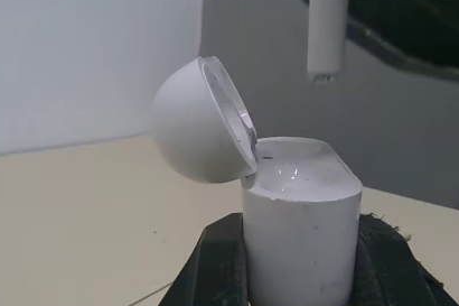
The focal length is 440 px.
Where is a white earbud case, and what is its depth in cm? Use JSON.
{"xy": [300, 258], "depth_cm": 7.1}
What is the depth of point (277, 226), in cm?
7.1
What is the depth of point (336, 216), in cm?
7.1
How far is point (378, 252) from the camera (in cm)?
7.6
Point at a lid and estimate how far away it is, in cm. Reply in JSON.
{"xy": [194, 122], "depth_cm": 6.9}
